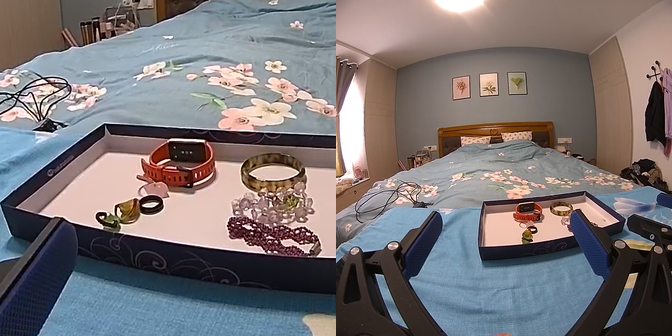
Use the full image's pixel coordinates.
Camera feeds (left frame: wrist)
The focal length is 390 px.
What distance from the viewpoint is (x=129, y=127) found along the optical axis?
44.4cm

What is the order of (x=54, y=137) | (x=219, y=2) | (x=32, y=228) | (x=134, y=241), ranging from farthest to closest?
(x=219, y=2) → (x=54, y=137) → (x=32, y=228) → (x=134, y=241)

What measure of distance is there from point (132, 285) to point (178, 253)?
0.138 ft

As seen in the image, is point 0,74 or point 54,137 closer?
point 54,137

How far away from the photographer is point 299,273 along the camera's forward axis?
22.3 centimetres

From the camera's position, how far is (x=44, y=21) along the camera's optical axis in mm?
2768

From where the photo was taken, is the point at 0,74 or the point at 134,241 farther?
the point at 0,74

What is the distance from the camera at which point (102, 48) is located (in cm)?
147.2

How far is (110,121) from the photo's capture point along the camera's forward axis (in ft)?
2.255

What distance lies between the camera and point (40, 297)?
9.3cm

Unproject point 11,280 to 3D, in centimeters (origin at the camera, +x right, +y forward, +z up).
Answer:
(-3.8, 8.5, -2.8)

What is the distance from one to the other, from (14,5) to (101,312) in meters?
2.764

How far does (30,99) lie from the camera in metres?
1.016

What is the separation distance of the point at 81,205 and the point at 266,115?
1.328 feet

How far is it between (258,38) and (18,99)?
2.784ft

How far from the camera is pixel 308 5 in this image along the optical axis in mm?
1736

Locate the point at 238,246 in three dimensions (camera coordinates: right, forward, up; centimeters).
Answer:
(5.1, 28.2, -5.9)
